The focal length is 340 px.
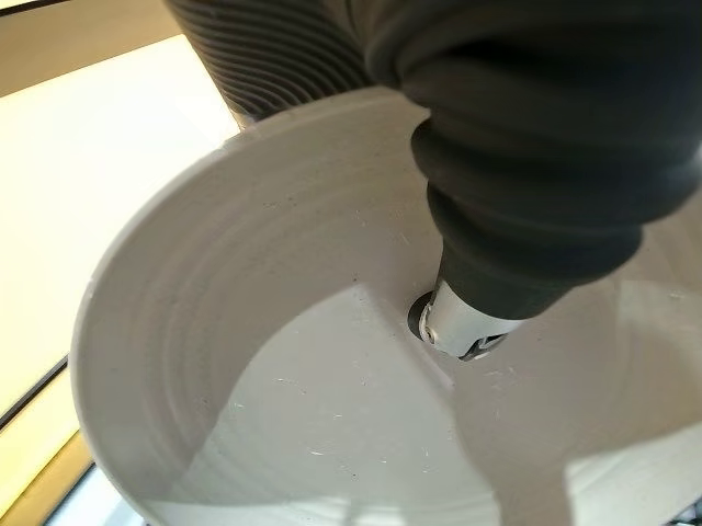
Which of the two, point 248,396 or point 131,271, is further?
point 248,396

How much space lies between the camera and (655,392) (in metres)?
0.12

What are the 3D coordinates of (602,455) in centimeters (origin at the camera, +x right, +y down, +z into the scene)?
(9.2, 6.5, 13.0)

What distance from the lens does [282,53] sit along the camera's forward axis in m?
0.08

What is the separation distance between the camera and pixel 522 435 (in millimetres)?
139

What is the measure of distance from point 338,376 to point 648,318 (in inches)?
4.55

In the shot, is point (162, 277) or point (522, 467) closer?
point (162, 277)

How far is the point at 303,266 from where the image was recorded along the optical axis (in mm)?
119

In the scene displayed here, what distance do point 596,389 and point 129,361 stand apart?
0.16 meters

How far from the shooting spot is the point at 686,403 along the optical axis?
0.12 metres

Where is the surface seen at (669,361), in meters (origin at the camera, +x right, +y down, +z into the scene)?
(0.107, 0.027, 0.120)

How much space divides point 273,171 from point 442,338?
0.07 metres

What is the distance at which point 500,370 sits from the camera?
0.14 metres

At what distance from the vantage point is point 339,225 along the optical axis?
0.367ft

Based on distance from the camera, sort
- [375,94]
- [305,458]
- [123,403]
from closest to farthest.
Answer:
[375,94]
[123,403]
[305,458]

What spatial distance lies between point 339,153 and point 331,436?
4.54 inches

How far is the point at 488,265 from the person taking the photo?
6.8cm
